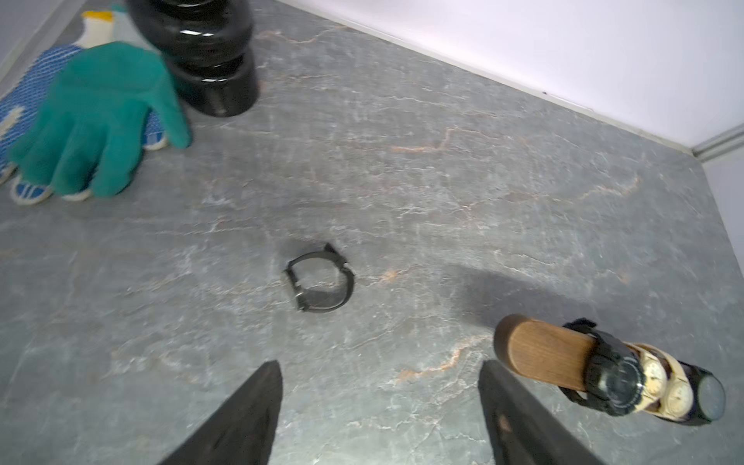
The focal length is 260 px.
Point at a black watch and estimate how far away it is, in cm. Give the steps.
Pixel: (613, 372)
Endpoints: (587, 406), (611, 335)
Size in the image = sqrt((611 - 587)**2 + (406 - 335)**2) = 75 px
Real size ~ 6.5 cm
Distance = focal length * real size / size in the image = 260 * 6.5 / 75 = 22.5 cm
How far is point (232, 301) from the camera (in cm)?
25.9
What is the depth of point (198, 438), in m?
0.061
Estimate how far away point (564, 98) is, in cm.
51.5
